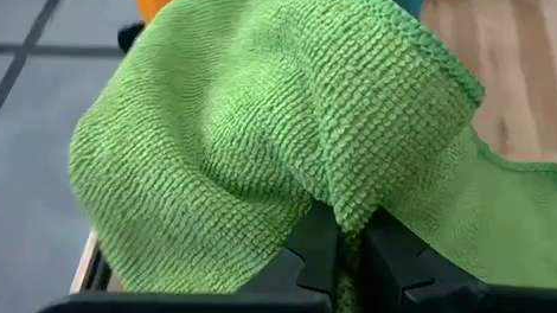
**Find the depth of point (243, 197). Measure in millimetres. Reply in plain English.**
The distance between the lens and point (243, 197) is 115 millimetres.

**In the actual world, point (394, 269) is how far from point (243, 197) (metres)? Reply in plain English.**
The straight-line distance between point (394, 269) and point (243, 197) is 0.058 metres.

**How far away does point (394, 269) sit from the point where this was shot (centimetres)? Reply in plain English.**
Point (394, 269) has a depth from the camera of 6.5 centimetres.

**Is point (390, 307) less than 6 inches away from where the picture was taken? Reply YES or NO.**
YES

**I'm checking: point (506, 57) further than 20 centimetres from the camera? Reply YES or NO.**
YES

